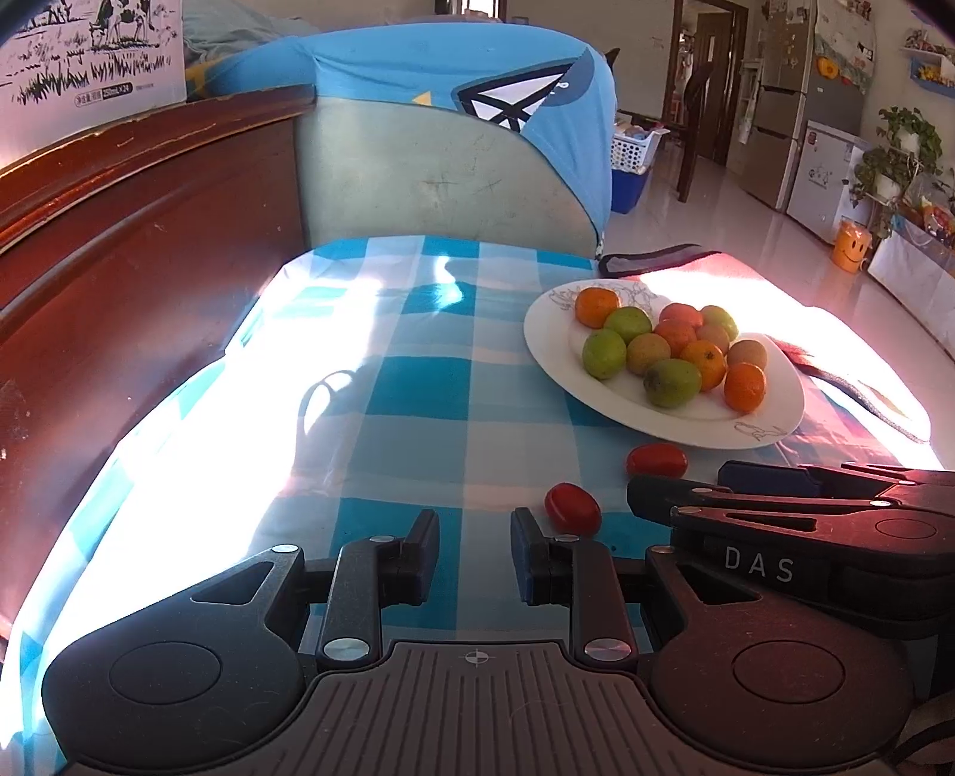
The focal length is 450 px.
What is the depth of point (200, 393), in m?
0.25
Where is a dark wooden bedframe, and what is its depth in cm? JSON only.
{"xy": [144, 233], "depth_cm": 18.3}
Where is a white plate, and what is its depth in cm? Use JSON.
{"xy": [555, 338], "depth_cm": 28.8}
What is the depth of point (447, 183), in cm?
39.8
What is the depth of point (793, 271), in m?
1.49
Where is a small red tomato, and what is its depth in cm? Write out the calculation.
Position in the image: (572, 507)
Endpoints: (545, 506), (600, 511)
Span in the image = sqrt((600 - 545)**2 + (511 - 506)**2) = 55 px
True span ~ 2.4 cm
Distance from the camera = focal length * true span / span in the image = 450 * 2.4 / 55 = 19.6 cm
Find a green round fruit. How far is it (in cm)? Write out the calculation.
Position in the image: (604, 351)
Endpoints: (593, 333), (614, 375)
Span in the image = sqrt((614 - 593)**2 + (375 - 333)**2) = 47 px
True span ~ 2.8 cm
Distance from the camera = focal length * true span / span in the image = 450 * 2.8 / 47 = 26.8 cm
